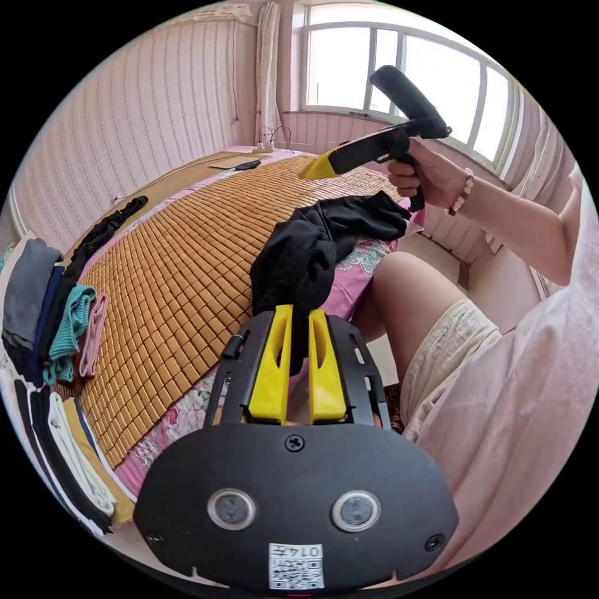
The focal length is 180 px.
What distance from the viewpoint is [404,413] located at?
0.234 metres

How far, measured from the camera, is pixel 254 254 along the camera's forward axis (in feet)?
1.512

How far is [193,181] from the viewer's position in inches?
33.70

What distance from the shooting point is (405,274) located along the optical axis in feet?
1.157

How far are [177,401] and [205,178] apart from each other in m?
1.257

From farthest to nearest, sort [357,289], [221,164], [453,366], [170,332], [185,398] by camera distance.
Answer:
[221,164]
[357,289]
[170,332]
[185,398]
[453,366]

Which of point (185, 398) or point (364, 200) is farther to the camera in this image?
point (364, 200)

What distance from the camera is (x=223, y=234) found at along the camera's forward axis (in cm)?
51.2

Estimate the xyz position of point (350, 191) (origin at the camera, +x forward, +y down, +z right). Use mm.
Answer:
(705, -532, 225)

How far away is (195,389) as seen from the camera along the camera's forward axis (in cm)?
27.3

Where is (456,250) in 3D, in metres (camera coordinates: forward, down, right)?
(1.314, -0.559, 1.561)

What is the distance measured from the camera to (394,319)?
1.139 feet

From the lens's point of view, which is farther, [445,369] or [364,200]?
[364,200]

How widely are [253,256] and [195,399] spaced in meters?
0.365

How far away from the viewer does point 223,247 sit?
18.80 inches

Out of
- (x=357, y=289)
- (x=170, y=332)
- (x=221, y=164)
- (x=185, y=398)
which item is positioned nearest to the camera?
(x=185, y=398)

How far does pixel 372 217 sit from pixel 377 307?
13.03 inches

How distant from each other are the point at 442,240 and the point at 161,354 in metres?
2.151

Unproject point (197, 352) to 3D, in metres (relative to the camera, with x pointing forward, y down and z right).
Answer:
(0.311, 0.093, -0.211)

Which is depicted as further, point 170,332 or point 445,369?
point 170,332

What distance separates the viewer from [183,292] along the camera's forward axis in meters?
0.386

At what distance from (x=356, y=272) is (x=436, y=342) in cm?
26.8

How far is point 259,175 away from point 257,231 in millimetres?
590
